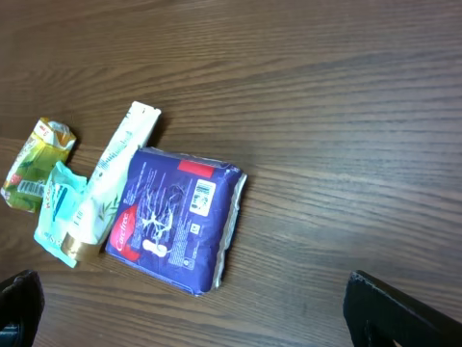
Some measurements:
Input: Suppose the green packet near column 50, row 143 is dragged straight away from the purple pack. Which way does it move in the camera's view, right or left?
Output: left
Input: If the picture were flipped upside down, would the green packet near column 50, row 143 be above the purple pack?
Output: no
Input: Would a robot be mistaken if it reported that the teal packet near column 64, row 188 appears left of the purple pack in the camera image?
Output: no
